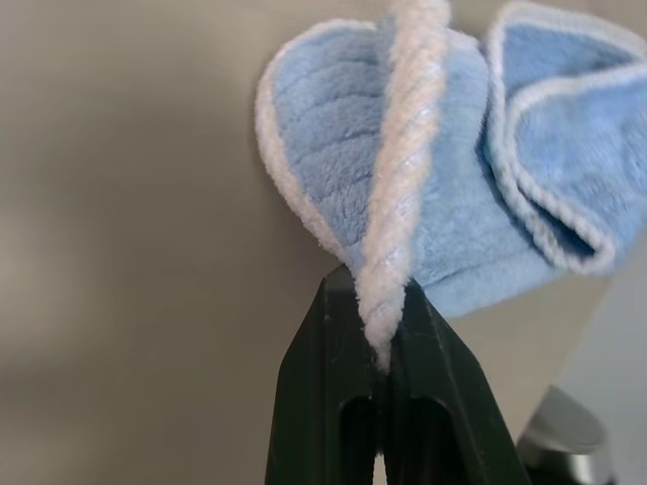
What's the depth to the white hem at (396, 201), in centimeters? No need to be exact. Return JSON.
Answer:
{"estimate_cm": 7}
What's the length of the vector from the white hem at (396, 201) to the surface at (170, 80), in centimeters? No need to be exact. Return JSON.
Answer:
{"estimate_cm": 7}
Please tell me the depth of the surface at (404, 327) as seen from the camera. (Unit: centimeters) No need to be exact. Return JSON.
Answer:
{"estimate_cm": 7}
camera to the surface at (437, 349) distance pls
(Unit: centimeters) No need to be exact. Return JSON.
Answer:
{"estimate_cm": 6}
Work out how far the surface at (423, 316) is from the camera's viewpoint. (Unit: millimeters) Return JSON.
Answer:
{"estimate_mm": 68}
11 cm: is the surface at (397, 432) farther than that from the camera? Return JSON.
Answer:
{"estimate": false}
